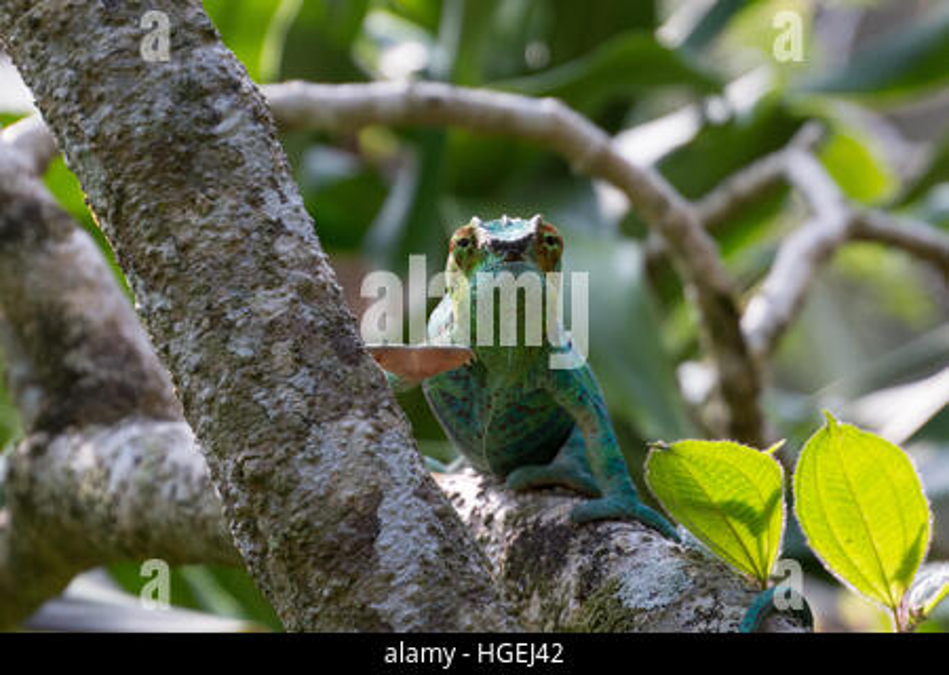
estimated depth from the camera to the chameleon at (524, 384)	424 millimeters
